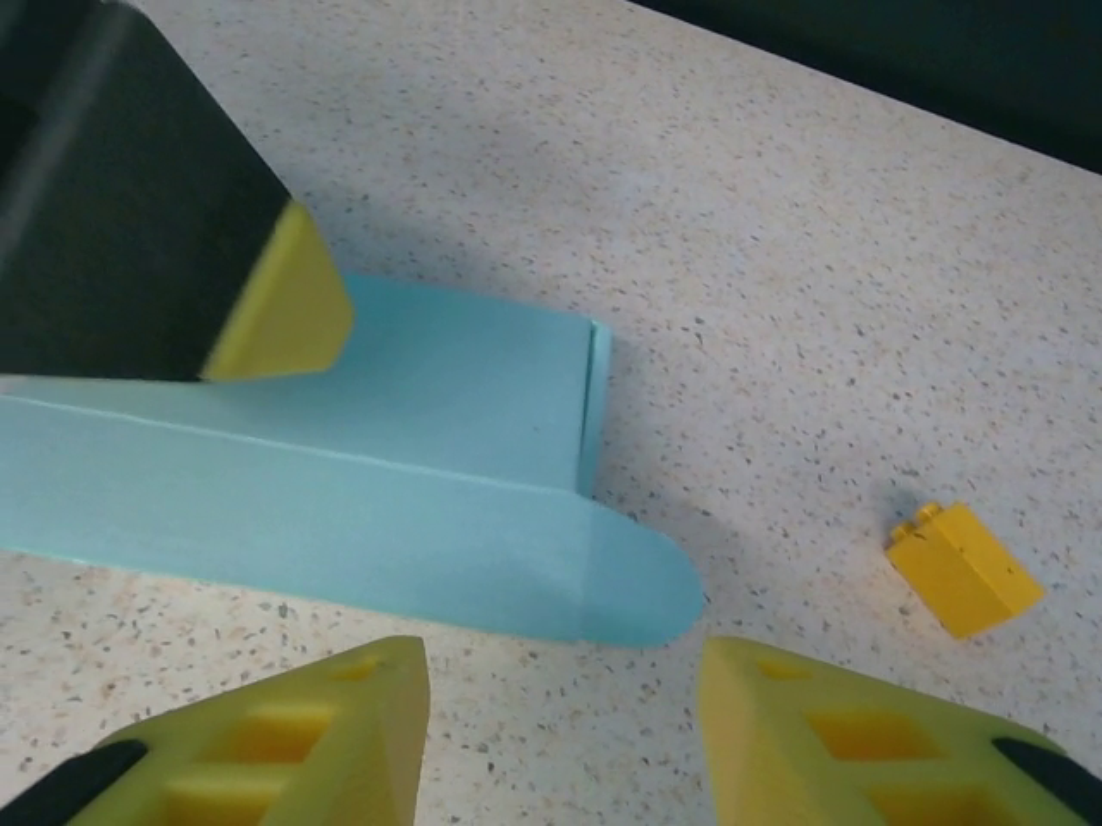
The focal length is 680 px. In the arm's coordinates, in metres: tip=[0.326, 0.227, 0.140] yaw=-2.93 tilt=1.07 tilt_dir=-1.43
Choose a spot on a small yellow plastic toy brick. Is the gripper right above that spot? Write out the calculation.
Small yellow plastic toy brick: at (961, 572)
Going straight down, the gripper lands at: (507, 784)
Offset right in the picture ≈ 0.148 m
Offset up in the picture ≈ 0.061 m
Picture right, in the arm's axes = (cos(yaw), sin(yaw)) = (cos(-2.93), sin(-2.93)) = (-0.978, -0.210)
Picture up, in the arm's axes = (-sin(yaw), cos(yaw)) = (0.210, -0.978)
Move = offset right × picture right + offset up × picture up = 0.148 × (-0.978, -0.210) + 0.061 × (0.210, -0.978) = (-0.132, -0.091) m
Goal = tip + move = (0.326, 0.227) + (-0.132, -0.091) = (0.194, 0.136) m
Distance to move = √((-0.132)² + (-0.091)²) = 0.160 m
Lined up (within 0.02 m)? 0.160 ≥ 0.02, so no
